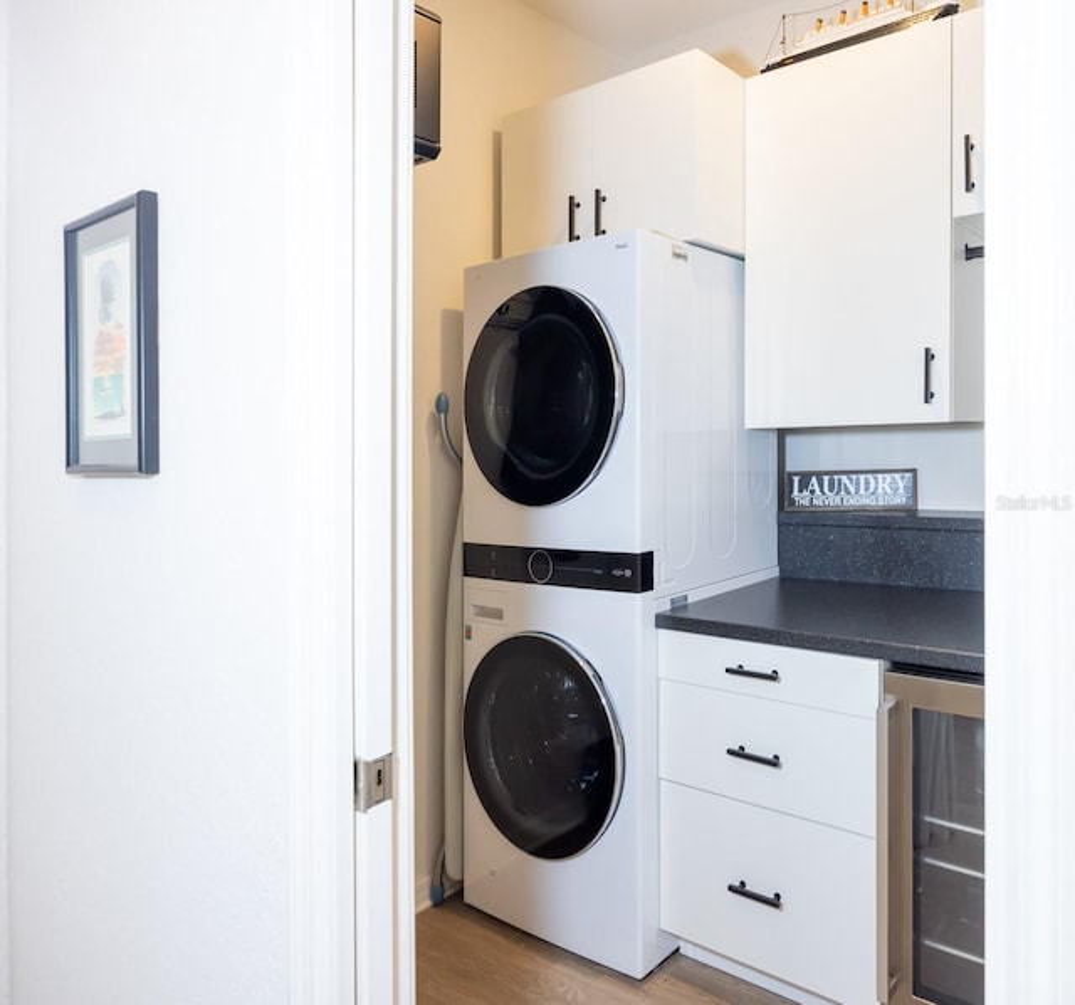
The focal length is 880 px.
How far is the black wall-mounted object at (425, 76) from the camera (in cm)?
220.9
